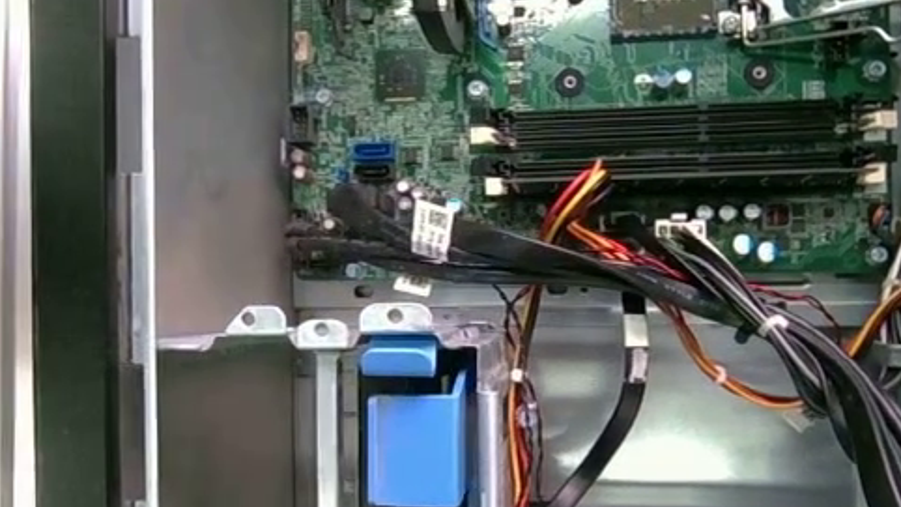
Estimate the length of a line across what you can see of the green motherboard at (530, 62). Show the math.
Physical size ≈ 24.3 cm
Opposite edges: (292, 62), (892, 62)
Size in the image = 892 − 292 = 600 px
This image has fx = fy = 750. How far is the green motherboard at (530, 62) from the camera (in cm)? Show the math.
Depth = focal length × physical size ÷ size in the image = 750 × 24.3 ÷ 600 = 30.4 cm
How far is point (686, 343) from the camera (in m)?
0.282
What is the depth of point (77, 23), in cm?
16.7
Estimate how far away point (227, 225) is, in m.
0.261
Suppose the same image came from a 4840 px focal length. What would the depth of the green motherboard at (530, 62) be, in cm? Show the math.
Depth = focal length × physical size ÷ size in the image = 4840 × 24.3 ÷ 600 = 196.0 cm
